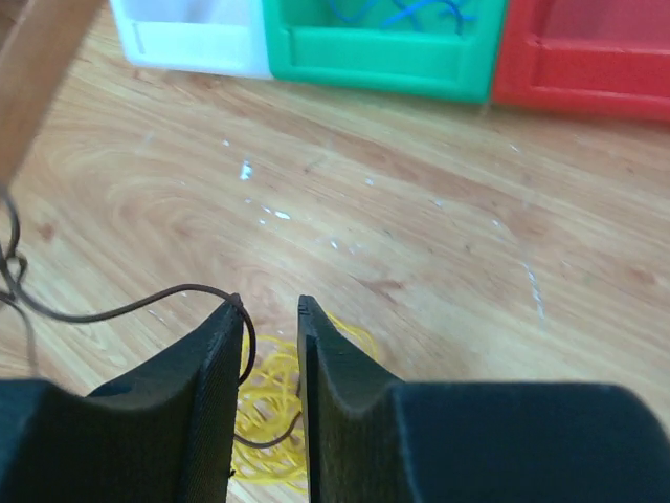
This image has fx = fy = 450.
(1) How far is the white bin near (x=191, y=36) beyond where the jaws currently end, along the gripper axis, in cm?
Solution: 19.9 centimetres
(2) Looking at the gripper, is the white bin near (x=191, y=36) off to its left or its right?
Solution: Left
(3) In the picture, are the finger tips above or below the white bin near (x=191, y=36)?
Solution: Below
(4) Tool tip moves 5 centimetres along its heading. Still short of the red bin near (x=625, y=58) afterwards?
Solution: Yep
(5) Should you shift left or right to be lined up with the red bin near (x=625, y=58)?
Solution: Right
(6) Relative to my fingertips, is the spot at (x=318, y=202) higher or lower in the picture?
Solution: Higher
